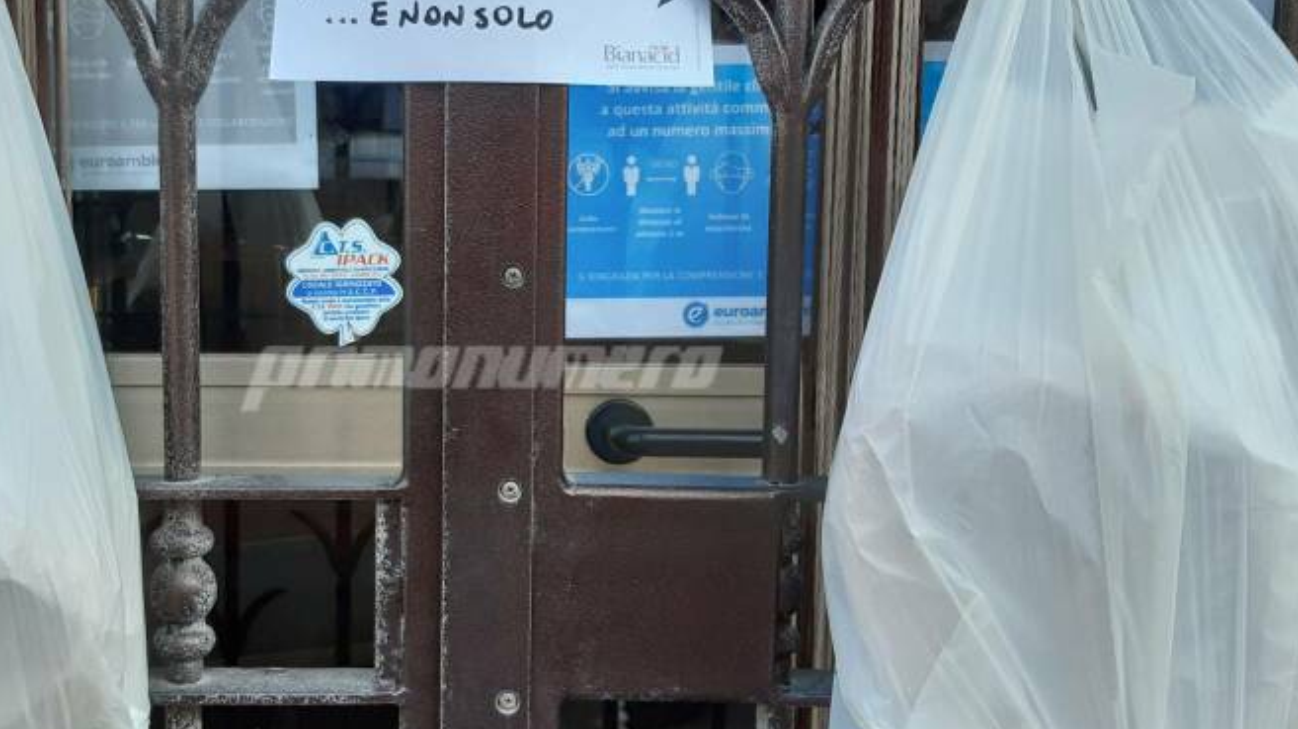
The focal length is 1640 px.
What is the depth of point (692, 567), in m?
1.14
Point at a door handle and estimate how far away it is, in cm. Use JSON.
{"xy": [649, 439], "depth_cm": 138.5}
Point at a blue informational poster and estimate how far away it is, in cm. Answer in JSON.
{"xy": [676, 204], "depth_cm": 136.1}
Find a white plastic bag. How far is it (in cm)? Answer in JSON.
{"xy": [1125, 417], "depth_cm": 95.0}
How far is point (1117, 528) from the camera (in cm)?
95.7
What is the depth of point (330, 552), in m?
1.59
